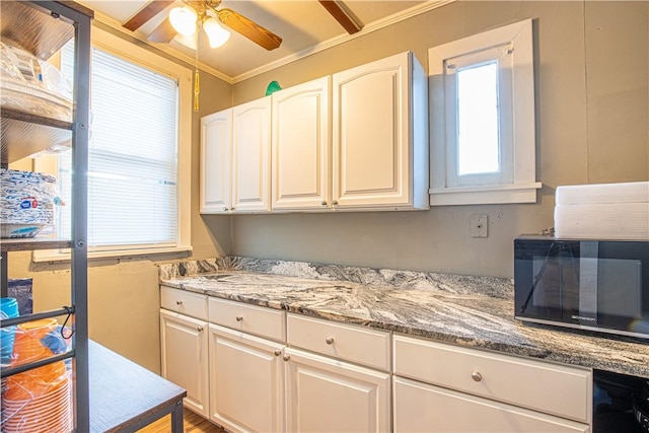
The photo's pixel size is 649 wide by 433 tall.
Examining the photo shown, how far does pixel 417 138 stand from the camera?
164cm

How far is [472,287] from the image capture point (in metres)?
1.65

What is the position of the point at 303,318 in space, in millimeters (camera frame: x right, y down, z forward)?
(-97, 478, 1481)

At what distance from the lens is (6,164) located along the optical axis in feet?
2.96

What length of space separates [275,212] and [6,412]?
160 cm

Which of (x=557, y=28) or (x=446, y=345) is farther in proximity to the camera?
(x=557, y=28)

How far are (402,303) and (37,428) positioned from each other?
129cm

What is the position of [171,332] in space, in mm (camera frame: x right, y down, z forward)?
(-1012, 766, 2104)

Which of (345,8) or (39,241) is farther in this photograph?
(345,8)

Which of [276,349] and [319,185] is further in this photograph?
[319,185]

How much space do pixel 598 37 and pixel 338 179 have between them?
135cm

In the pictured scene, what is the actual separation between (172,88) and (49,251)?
1.36 meters

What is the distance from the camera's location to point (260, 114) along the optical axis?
2133 millimetres

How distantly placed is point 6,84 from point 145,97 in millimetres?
1861

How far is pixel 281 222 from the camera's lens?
2.44 metres

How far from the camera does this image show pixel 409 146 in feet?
5.18

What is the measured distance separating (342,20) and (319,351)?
1.75 meters

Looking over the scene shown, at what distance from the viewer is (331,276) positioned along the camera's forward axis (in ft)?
7.04

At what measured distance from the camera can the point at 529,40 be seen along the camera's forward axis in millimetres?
1542

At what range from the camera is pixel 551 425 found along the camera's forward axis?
976 millimetres

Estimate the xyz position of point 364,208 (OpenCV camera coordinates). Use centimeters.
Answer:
(22, -4, 173)

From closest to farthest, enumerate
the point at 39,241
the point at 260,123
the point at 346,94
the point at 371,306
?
1. the point at 39,241
2. the point at 371,306
3. the point at 346,94
4. the point at 260,123

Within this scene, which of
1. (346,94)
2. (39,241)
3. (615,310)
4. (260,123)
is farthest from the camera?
(260,123)
